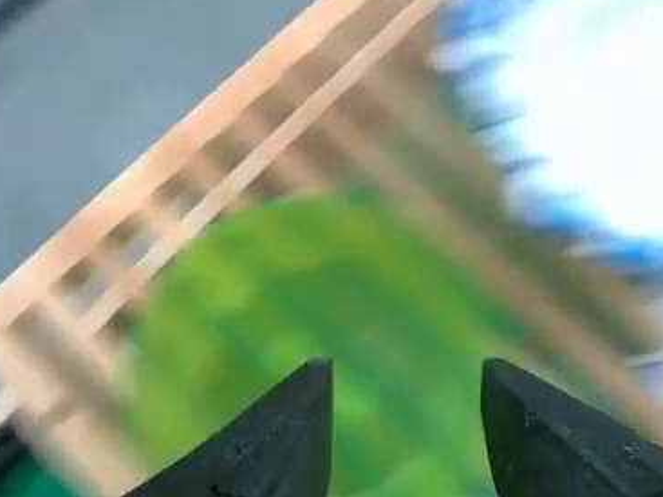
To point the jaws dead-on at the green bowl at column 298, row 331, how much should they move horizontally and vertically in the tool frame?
left by 3.2 cm and down by 3.9 cm
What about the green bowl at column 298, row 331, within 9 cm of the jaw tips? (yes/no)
no
